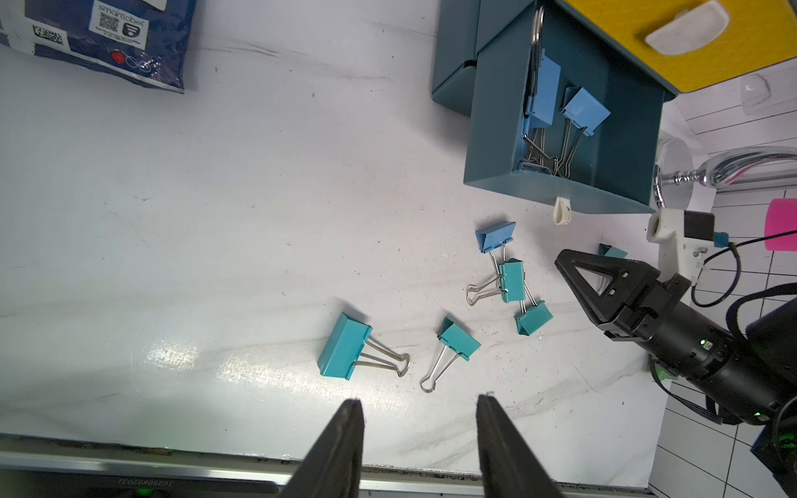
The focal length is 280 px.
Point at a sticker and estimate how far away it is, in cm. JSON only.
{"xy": [112, 23], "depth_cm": 17.8}
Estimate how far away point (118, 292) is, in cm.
20.3
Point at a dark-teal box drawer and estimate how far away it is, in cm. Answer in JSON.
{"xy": [610, 182], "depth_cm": 30.6}
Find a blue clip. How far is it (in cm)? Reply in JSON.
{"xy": [585, 111], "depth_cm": 28.8}
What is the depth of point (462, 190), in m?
0.337
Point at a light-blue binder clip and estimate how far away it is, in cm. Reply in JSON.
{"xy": [455, 338], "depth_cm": 32.6}
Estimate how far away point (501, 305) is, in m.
0.375
